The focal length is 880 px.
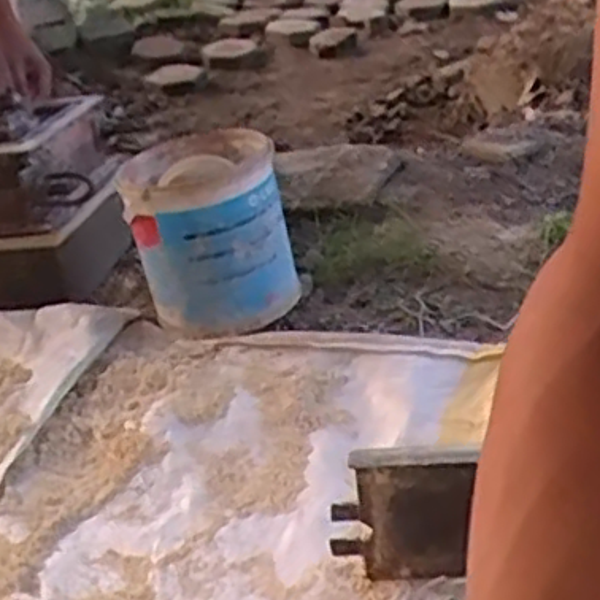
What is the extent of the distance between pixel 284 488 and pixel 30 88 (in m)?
0.81

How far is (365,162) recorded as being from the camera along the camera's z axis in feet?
4.25

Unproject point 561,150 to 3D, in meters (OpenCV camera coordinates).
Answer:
(0.379, -0.218, 1.303)

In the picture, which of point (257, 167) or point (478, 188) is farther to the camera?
point (478, 188)

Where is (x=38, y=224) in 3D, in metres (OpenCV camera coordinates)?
(-0.310, -0.089, 1.042)

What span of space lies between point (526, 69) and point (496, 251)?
109.1cm

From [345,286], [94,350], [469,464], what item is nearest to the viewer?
[469,464]

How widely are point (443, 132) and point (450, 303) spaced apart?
1.36 meters

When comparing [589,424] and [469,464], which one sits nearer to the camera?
[589,424]

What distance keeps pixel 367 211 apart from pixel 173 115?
5.736 ft

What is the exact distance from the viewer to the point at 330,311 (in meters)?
1.02

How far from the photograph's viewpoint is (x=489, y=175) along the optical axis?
1258mm

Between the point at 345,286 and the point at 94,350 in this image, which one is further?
the point at 345,286

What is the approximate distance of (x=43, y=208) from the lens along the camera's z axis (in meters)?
1.03

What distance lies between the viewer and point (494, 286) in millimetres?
1002

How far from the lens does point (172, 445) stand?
814 mm

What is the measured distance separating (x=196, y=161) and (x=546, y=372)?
0.75 m

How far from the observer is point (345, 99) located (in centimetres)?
281.2

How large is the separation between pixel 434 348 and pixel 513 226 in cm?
31.0

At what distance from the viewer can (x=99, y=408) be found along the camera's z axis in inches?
34.41

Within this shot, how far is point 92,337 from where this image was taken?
0.97 meters

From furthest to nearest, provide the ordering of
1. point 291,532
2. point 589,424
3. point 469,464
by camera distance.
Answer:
point 291,532 > point 469,464 > point 589,424

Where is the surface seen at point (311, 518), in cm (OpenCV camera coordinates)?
(1.0, 18.0, 72.2)
